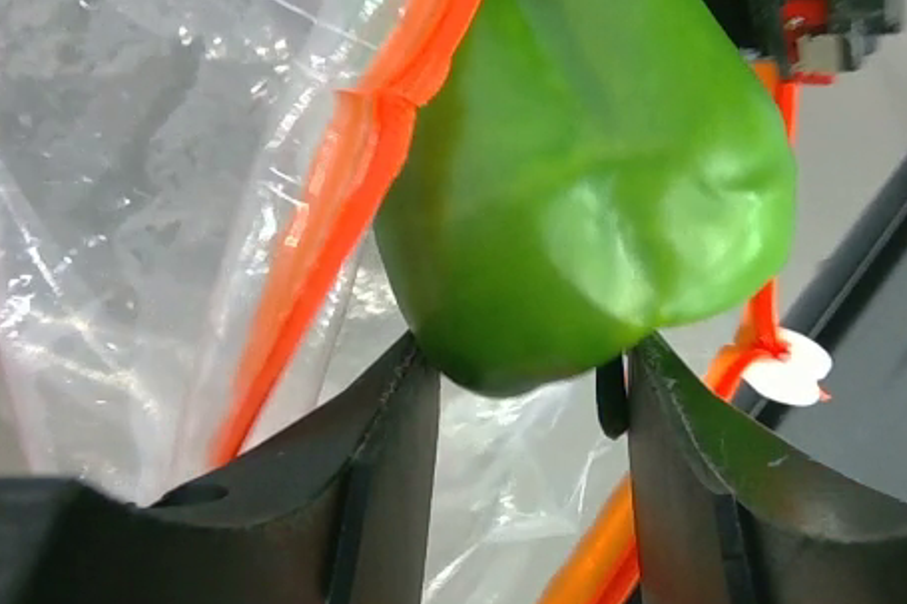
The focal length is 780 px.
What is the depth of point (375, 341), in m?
0.29
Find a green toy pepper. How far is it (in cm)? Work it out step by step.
Position in the image: (593, 192)
Edges: (386, 266), (717, 26)
Apparent size = √((717 - 386)² + (266 - 26)²) = 409 px
Actual size ≈ 6.5 cm
Distance = focal length · actual size / apparent size = 780 · 6.5 / 409 = 12.4 cm
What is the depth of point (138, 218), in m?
0.24
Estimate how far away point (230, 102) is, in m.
0.25
